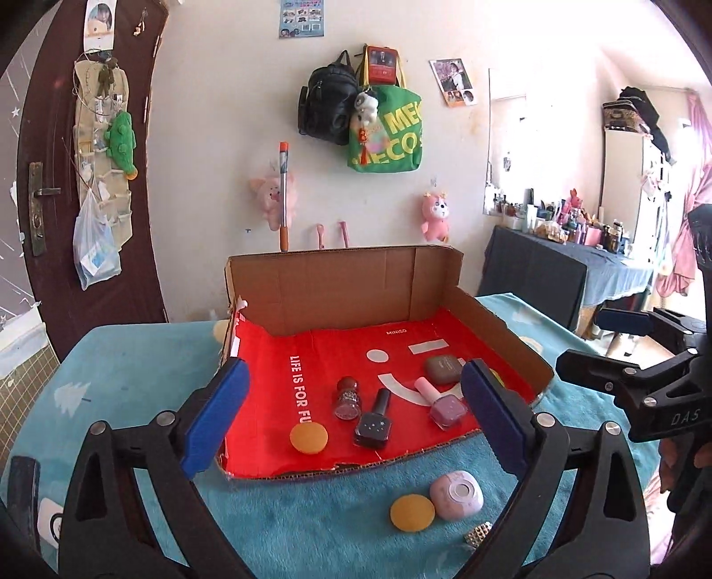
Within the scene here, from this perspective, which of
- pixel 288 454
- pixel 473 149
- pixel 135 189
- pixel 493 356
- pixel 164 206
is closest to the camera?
pixel 288 454

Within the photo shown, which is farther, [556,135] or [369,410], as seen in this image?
[556,135]

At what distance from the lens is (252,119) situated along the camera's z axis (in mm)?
992

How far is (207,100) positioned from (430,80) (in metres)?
1.059

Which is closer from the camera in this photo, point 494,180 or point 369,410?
point 369,410

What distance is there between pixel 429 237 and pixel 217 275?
105.4 cm

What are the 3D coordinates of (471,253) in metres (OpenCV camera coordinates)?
(0.670, -0.176, 1.452)

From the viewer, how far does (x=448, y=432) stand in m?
0.257

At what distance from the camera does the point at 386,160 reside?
1.033 meters

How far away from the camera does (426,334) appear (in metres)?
0.442

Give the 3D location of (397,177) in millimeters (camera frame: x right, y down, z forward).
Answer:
(204, -503, 1213)

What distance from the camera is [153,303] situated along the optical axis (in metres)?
1.127

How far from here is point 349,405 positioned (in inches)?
10.55

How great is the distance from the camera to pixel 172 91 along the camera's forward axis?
0.834 meters

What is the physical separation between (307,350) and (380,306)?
0.457 feet

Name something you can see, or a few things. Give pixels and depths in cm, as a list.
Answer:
- box [347, 276]: 41.3 cm
- orange ball [308, 438]: 23.4 cm

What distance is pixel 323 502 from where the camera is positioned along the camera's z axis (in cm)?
18.5

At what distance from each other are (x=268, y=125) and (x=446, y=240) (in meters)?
1.018
